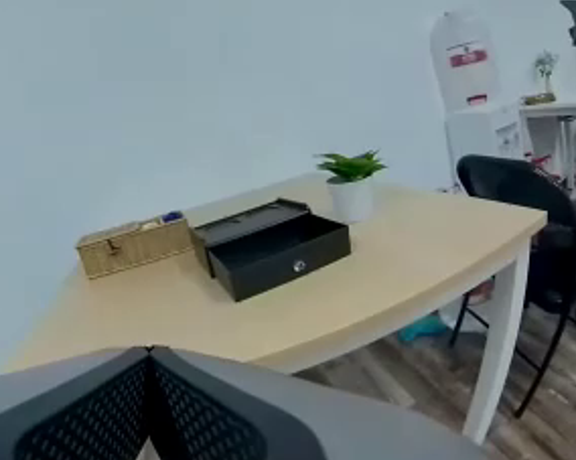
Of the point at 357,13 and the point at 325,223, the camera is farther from the point at 357,13.
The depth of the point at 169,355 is 9.3 cm.
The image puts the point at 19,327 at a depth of 109.5 cm.
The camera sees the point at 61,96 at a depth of 95.2 cm.
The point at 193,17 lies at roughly 109.5 cm from the camera.
